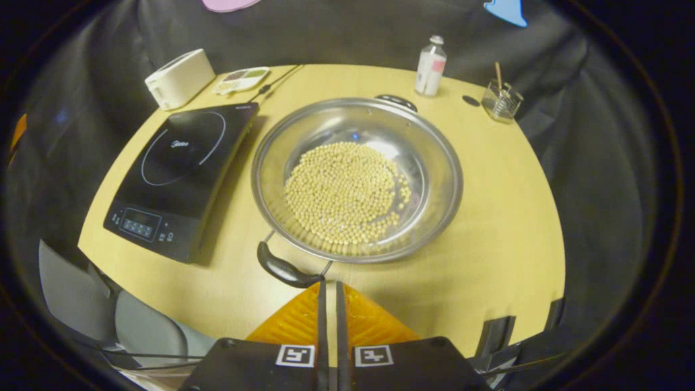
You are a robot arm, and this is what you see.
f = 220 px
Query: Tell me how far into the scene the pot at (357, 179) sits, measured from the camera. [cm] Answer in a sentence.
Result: The range from the camera to the pot at (357, 179) is 30.2 centimetres.
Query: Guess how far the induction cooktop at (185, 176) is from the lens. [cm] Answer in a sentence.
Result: As far as I can tell, the induction cooktop at (185, 176) is 26.7 centimetres from the camera.
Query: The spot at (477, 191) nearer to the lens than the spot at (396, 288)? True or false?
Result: false
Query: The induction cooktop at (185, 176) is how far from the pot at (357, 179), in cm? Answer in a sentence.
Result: As the crow flies, the pot at (357, 179) to the induction cooktop at (185, 176) is 26.8 centimetres.
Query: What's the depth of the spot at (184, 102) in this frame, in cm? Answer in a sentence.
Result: The distance between the lens and the spot at (184, 102) is 46.4 centimetres.
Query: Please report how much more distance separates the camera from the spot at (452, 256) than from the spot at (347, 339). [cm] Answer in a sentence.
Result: Along the depth axis, the spot at (452, 256) lies beyond the spot at (347, 339) by 18.0 centimetres.
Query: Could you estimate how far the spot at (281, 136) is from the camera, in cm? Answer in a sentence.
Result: The camera's distance to the spot at (281, 136) comes out to 28.8 centimetres.
